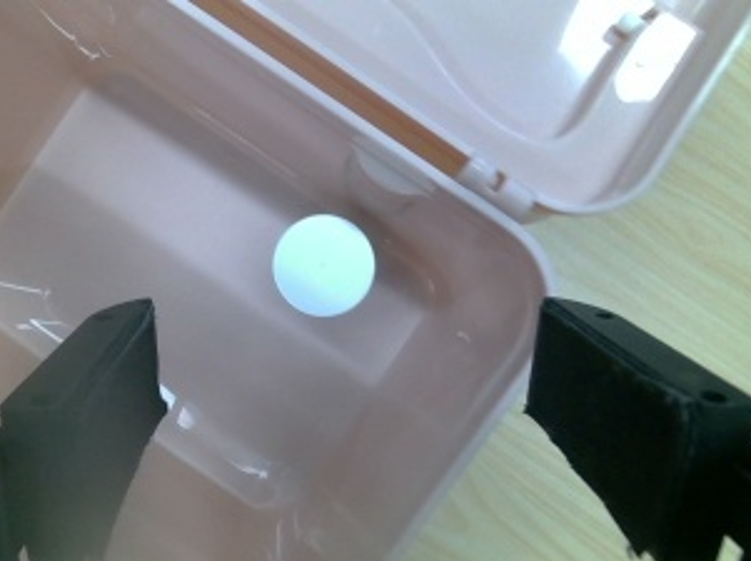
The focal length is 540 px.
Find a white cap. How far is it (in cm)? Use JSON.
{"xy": [325, 265], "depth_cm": 21.0}
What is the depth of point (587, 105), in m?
0.17
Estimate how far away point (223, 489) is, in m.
0.27
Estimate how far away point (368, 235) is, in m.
0.27
